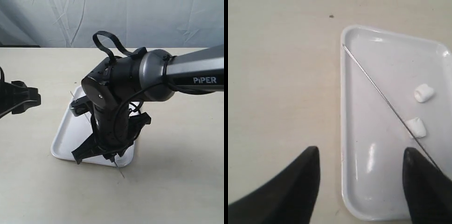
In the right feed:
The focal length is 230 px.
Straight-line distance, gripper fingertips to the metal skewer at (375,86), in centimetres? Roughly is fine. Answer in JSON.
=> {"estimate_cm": 22}
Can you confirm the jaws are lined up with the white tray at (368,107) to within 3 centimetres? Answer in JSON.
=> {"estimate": false}
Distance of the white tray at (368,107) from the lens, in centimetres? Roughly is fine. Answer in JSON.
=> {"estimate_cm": 31}
